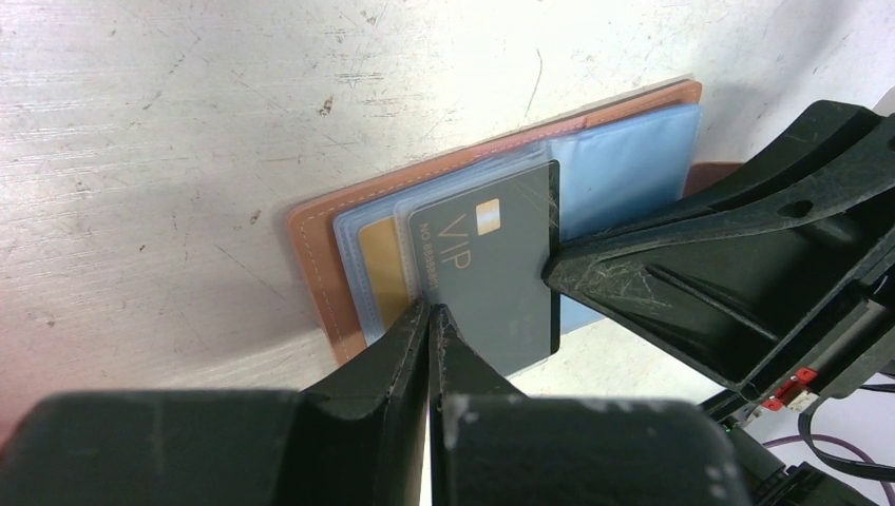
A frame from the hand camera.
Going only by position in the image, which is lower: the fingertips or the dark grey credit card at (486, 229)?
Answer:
The fingertips.
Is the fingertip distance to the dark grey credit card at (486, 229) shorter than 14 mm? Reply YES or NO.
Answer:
NO.
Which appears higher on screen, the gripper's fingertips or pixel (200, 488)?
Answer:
The gripper's fingertips.
